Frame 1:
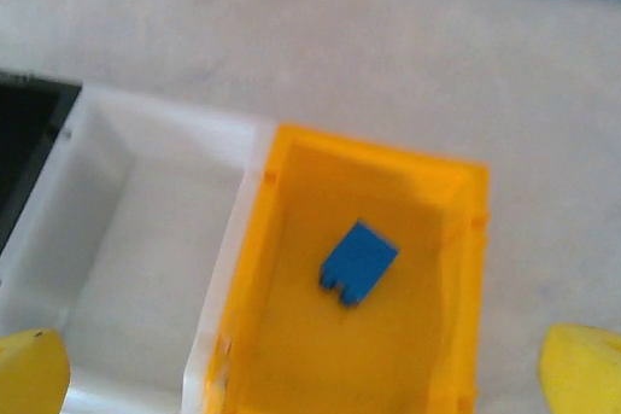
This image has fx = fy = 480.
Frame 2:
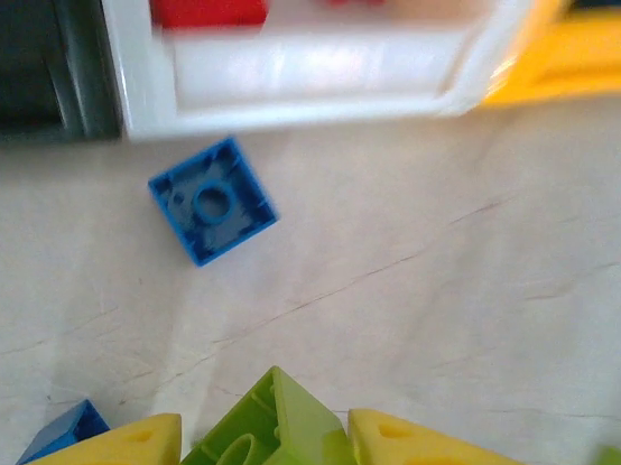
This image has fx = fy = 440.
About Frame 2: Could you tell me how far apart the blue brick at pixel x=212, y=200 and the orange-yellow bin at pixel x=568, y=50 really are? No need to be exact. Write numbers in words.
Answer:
five inches
